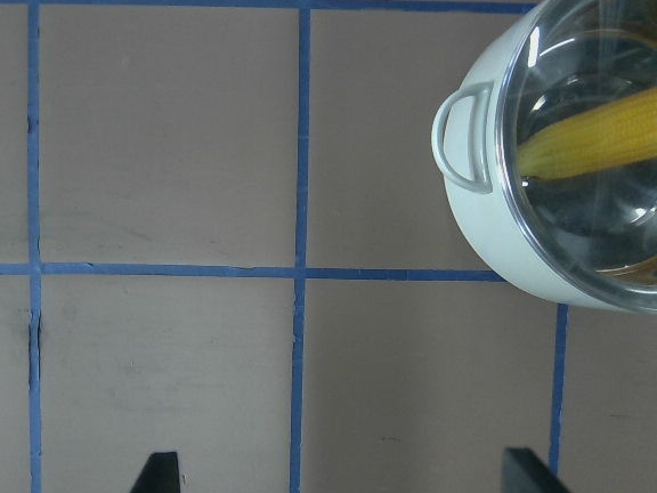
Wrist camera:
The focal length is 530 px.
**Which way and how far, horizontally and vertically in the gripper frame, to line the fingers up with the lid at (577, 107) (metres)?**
0.210 right, 0.159 up

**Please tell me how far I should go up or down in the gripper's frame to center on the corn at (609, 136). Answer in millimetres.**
132 up

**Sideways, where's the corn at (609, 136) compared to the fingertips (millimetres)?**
215 right

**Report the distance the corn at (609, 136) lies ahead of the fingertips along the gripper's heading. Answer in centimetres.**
23.3

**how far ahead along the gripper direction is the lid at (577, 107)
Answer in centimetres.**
27.1

